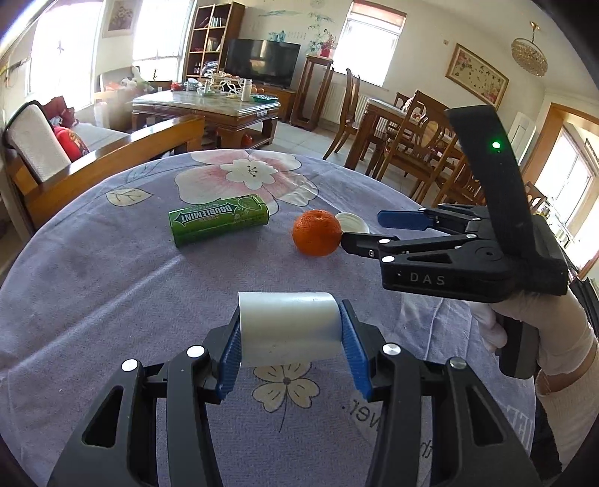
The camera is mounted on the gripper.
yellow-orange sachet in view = nope
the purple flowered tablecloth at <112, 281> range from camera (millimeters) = 119
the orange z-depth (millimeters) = 166
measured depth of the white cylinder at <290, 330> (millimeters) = 100
